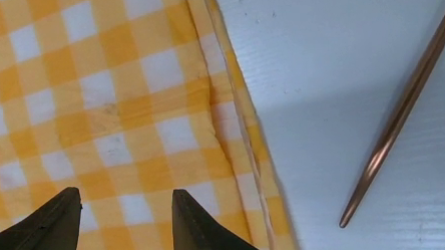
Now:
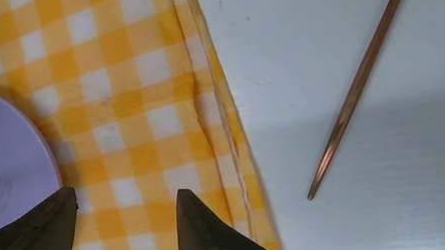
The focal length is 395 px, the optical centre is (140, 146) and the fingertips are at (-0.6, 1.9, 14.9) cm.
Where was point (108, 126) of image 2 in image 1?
[113, 136]
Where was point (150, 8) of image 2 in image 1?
[158, 0]
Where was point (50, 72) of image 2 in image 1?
[45, 74]
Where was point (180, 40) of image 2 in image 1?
[194, 39]
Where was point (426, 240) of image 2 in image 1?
out of view
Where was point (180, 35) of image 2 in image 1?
[194, 33]
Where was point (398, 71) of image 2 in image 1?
out of view
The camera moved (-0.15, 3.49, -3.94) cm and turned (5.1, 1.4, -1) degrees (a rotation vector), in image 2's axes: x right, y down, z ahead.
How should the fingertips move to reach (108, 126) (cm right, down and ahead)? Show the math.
Match in image 1: (113, 136)
Lens distortion: small
With the camera's turn undone = (113, 136) rotated by (-5.1, -1.4, 1) degrees = (103, 171)
Disparity in y = 171 - 126 = 45 px
Pixels from centre = 171 - 146 = 25 px
Depth = (focal length * move down - pixels from centre * move ahead) / disparity = (395 * 3.49 - 25 * (-3.94)) / 45 = (1378.55 - (-98.5)) / 45 = 1477.05 / 45 = 32.8 cm
Right of the camera = (x - centre x) * depth / focal length = (108 - 140) * 32.8 / 395 = -2.7 cm
Down from the camera = (y - centre y) * depth / focal length = (126 - 146) * 32.8 / 395 = -1.7 cm
From the fingertips = (right, down, depth) - fingertips = (-2.7, -1.7, 32.8) - (-0.6, 1.9, 14.9) = (-2.1, -3.6, 17.9) cm
Between the fingers? no
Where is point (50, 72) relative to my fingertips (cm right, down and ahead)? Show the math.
Match in image 1: (45, 74)
Lens distortion: small
With the camera's turn undone = (45, 74) rotated by (-5.1, -1.4, 1) degrees = (37, 108)
Disparity in y = 108 - 72 = 36 px
Pixels from centre = 108 - 146 = -38 px
Depth = (focal length * move down - pixels from centre * move ahead) / disparity = (395 * 3.49 - (-38) * (-3.94)) / 36 = (1378.55 - 149.72) / 36 = 1228.83 / 36 = 34.1 cm
Right of the camera = (x - centre x) * depth / focal length = (50 - 140) * 34.1 / 395 = -7.8 cm
Down from the camera = (y - centre y) * depth / focal length = (72 - 146) * 34.1 / 395 = -6.4 cm
From the fingertips = (right, down, depth) - fingertips = (-7.8, -6.4, 34.1) - (-0.6, 1.9, 14.9) = (-7.2, -8.3, 19.2) cm
Between the fingers? no
